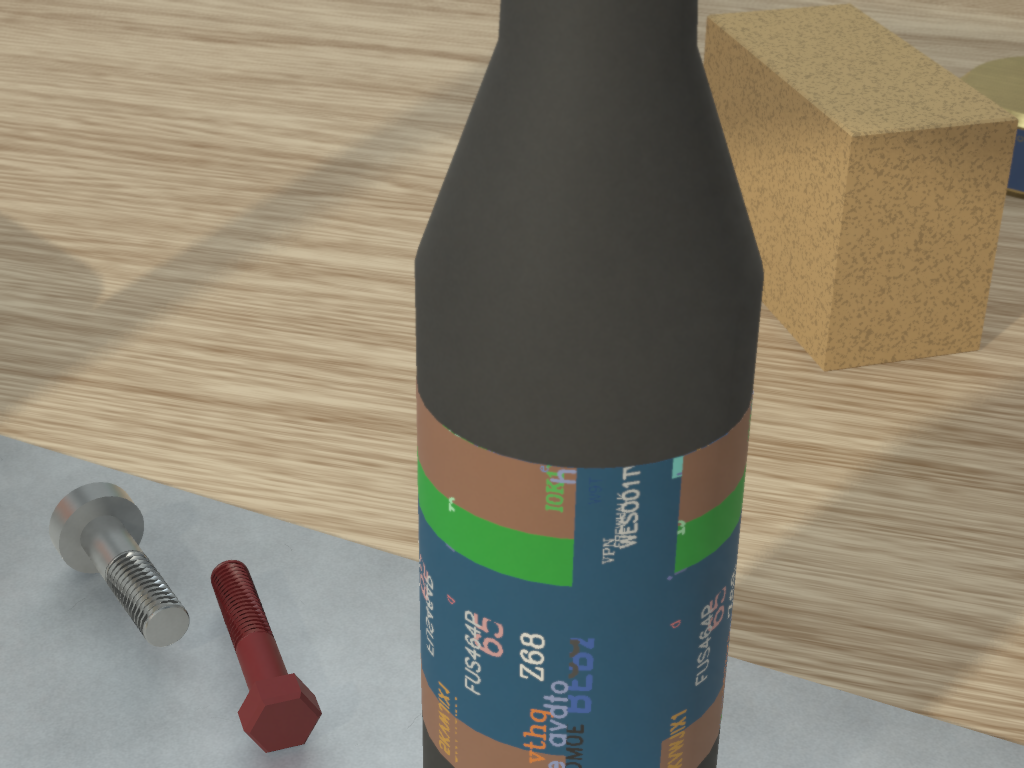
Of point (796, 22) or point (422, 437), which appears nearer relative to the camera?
point (422, 437)

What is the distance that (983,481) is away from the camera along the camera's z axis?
50.6cm

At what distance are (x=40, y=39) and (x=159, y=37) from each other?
0.188ft

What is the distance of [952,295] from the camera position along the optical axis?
56.0cm

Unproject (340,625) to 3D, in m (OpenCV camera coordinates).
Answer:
(-0.043, 0.060, 0.428)

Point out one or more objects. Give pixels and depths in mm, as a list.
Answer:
- bolt (262, 665): 395 mm

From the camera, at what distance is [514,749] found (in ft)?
1.030

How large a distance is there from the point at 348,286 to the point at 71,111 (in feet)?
0.705

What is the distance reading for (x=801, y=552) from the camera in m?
0.474

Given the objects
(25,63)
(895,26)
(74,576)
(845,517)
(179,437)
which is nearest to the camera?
(74,576)

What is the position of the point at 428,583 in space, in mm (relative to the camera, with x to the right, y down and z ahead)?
(-15, 37, 315)

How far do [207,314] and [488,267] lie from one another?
0.334m

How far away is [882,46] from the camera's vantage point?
589mm

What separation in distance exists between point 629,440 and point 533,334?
2.5 centimetres

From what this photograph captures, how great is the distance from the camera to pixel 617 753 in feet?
1.025

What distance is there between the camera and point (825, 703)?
0.405 metres

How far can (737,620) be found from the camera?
0.447 meters

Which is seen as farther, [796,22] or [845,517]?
[796,22]
